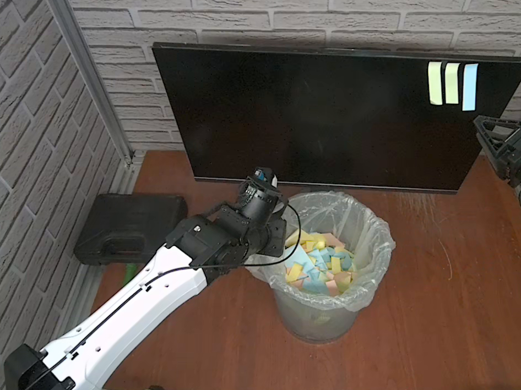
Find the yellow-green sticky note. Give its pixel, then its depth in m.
(451, 71), 0.651 m
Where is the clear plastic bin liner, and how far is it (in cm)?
(335, 256), 90.1 cm
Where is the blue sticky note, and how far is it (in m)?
(470, 70), 0.647 m
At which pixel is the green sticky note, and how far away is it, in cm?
(434, 68), 64.7 cm
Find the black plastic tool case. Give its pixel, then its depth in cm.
(114, 233), 96.0 cm
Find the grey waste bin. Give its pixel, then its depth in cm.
(318, 323), 77.1 cm
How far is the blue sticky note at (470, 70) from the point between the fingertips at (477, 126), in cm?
9.3
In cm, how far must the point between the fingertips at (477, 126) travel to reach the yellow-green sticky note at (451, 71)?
10.0
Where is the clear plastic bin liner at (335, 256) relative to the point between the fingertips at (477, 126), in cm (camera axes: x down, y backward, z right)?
25.1, -25.4, -20.6
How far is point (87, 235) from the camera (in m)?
0.973
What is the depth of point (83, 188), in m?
1.024
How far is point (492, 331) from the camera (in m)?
0.896
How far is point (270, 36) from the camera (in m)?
0.970
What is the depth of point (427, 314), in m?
0.920
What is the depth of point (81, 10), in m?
0.915
